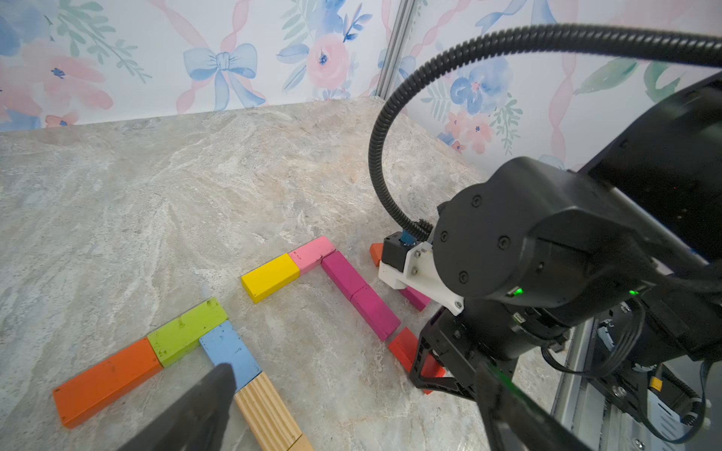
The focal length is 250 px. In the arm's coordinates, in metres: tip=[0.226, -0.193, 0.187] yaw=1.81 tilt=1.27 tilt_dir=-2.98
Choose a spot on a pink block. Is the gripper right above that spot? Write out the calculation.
Pink block: pixel (309, 254)
Going straight down, the gripper lands at: (309, 441)
Error right in the image ~ -0.023 m
Error up in the image ~ 0.173 m
Image right, in the arm's axes = (cos(yaw), sin(yaw)) = (cos(1.81), sin(1.81)) = (-0.237, 0.972)
Image up, in the arm's axes = (-sin(yaw), cos(yaw)) = (-0.972, -0.237)
Move = error right * image right + error up * image up = -0.023 * (-0.237, 0.972) + 0.173 * (-0.972, -0.237) = (-0.163, -0.063) m
New position = tip + move = (0.226, -0.193) + (-0.163, -0.063) = (0.063, -0.256) m
Length of the move = sqrt((-0.163)**2 + (-0.063)**2) = 0.175 m
Lined up (within 0.02 m)? 0.175 >= 0.02, so no
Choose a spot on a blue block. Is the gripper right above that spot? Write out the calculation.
Blue block: pixel (222, 343)
Going straight down, the gripper lands at: (309, 441)
Error right in the image ~ -0.088 m
Error up in the image ~ 0.064 m
Image right, in the arm's axes = (cos(yaw), sin(yaw)) = (cos(1.81), sin(1.81)) = (-0.237, 0.972)
Image up, in the arm's axes = (-sin(yaw), cos(yaw)) = (-0.972, -0.237)
Move = error right * image right + error up * image up = -0.088 * (-0.237, 0.972) + 0.064 * (-0.972, -0.237) = (-0.041, -0.101) m
New position = tip + move = (0.226, -0.193) + (-0.041, -0.101) = (0.185, -0.294) m
Length of the move = sqrt((-0.041)**2 + (-0.101)**2) = 0.109 m
Lined up (within 0.02 m)? 0.109 >= 0.02, so no
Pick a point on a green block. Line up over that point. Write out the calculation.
Green block: pixel (174, 340)
Going straight down, the gripper lands at: (309, 441)
Error right in the image ~ -0.128 m
Error up in the image ~ 0.062 m
Image right, in the arm's axes = (cos(yaw), sin(yaw)) = (cos(1.81), sin(1.81)) = (-0.237, 0.972)
Image up, in the arm's axes = (-sin(yaw), cos(yaw)) = (-0.972, -0.237)
Move = error right * image right + error up * image up = -0.128 * (-0.237, 0.972) + 0.062 * (-0.972, -0.237) = (-0.030, -0.139) m
New position = tip + move = (0.226, -0.193) + (-0.030, -0.139) = (0.196, -0.332) m
Length of the move = sqrt((-0.030)**2 + (-0.139)**2) = 0.142 m
Lined up before the move (within 0.02 m)? 0.142 >= 0.02, so no
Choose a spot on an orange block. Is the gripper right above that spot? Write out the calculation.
Orange block: pixel (99, 386)
Going straight down, the gripper lands at: (309, 441)
Error right in the image ~ -0.165 m
Error up in the image ~ 0.026 m
Image right, in the arm's axes = (cos(yaw), sin(yaw)) = (cos(1.81), sin(1.81)) = (-0.237, 0.972)
Image up, in the arm's axes = (-sin(yaw), cos(yaw)) = (-0.972, -0.237)
Move = error right * image right + error up * image up = -0.165 * (-0.237, 0.972) + 0.026 * (-0.972, -0.237) = (0.014, -0.167) m
New position = tip + move = (0.226, -0.193) + (0.014, -0.167) = (0.240, -0.360) m
Length of the move = sqrt(0.014**2 + (-0.167)**2) = 0.168 m
Lined up (within 0.02 m)? 0.168 >= 0.02, so no
